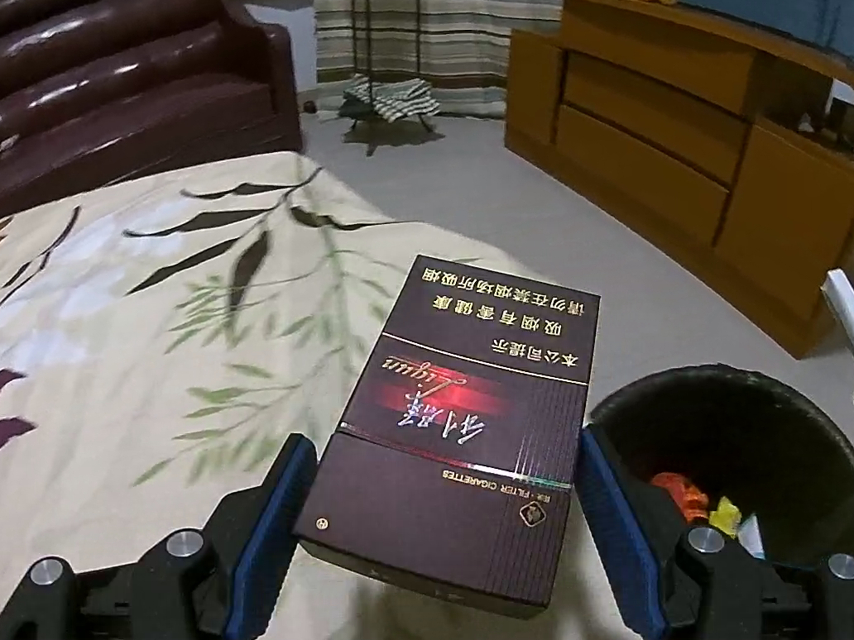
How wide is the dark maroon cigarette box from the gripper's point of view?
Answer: Roughly 53 millimeters.
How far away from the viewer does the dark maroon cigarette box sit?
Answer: Roughly 102 millimeters.
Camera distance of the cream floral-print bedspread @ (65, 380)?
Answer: Roughly 210 millimeters.
